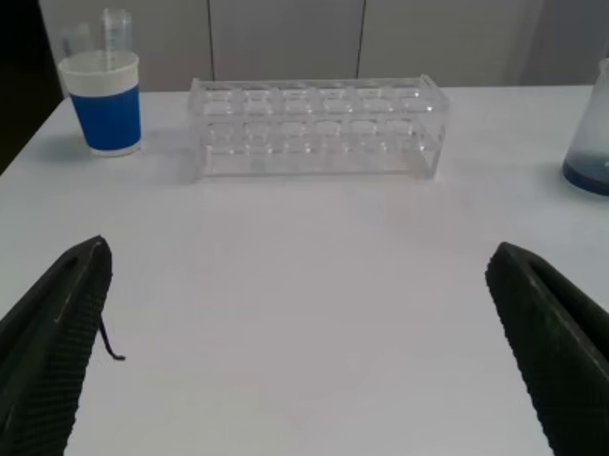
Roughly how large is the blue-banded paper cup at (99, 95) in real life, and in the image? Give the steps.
Actual size ≈ 10.2 cm
Edge pixels: (98, 51), (101, 155)
Size in the image = √((101 - 98)² + (155 - 51)²) = 104 px
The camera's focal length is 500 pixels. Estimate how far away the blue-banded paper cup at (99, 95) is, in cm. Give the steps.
Distance = focal length · actual size / size in the image = 500 · 10.2 / 104 = 49.0 cm
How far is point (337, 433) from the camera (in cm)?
27.6
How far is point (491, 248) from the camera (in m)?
0.396
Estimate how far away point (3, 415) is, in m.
0.072
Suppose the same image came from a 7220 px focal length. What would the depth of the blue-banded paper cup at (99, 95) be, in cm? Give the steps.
Distance = focal length · actual size / size in the image = 7220 · 10.2 / 104 = 708.1 cm
